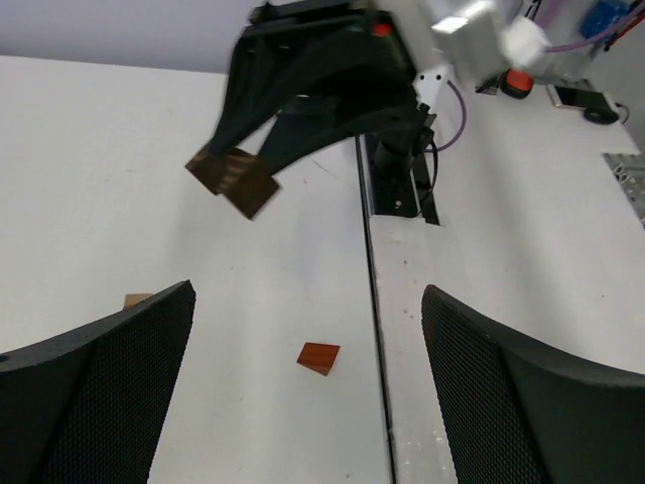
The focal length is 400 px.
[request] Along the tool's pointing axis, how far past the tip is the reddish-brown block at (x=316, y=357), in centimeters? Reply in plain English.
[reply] Counting only the direction the gripper points, the reddish-brown block at (x=316, y=357) is ahead of the jaw tips by 12.6 cm.
